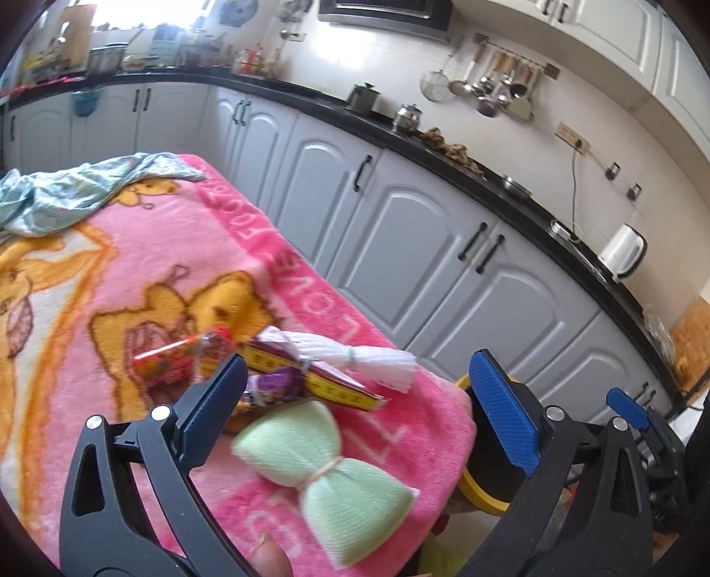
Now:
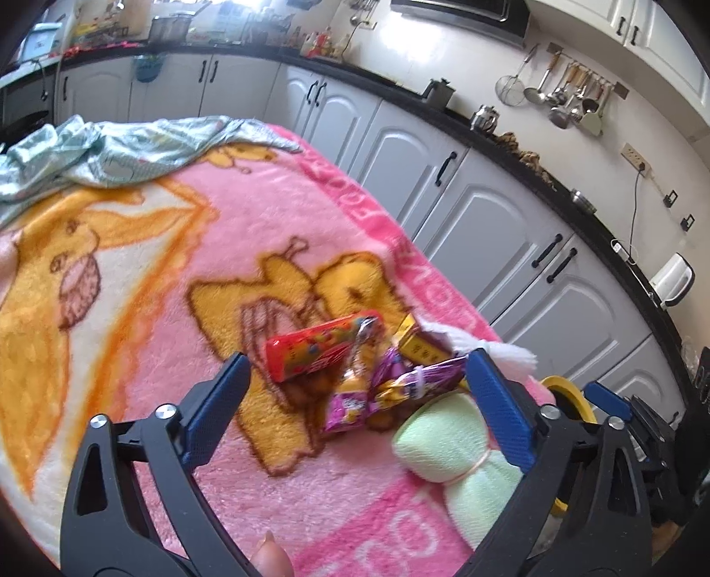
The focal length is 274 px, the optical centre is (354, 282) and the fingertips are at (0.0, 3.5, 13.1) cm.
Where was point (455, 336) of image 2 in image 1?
[313, 344]
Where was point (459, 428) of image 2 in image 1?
[298, 435]
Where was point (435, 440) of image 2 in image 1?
[269, 445]
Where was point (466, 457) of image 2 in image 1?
[304, 464]
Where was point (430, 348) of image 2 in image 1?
[273, 358]
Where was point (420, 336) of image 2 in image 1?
[257, 347]
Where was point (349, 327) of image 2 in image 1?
[193, 342]
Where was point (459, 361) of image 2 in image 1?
[288, 369]
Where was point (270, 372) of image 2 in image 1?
[142, 383]
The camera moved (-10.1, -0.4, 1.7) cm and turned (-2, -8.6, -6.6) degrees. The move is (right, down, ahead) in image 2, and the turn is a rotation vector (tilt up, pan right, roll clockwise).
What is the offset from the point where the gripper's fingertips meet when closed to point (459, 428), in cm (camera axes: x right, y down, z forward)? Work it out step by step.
Match in image 1: (298, 435)
Lens distortion: too large to triangulate
Depth by eye ≈ 16.6 cm
Right of the camera ≈ 7.5 cm
Down from the camera ≈ 10.5 cm
From the fingertips = (right, down, depth) - fingertips = (7.5, 10.5, 16.6) - (0.0, 3.5, 13.1) = (7.5, 7.0, 3.5) cm
Between the fingers? no
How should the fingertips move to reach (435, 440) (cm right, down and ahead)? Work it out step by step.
Match in image 1: (269, 445)
Lens distortion: too large to triangulate
Depth by eye ≈ 15.6 cm
Right of the camera ≈ 5.4 cm
Down from the camera ≈ 10.6 cm
From the fingertips = (right, down, depth) - fingertips = (5.4, 10.6, 15.6) - (0.0, 3.5, 13.1) = (5.4, 7.1, 2.5) cm
Between the fingers? no
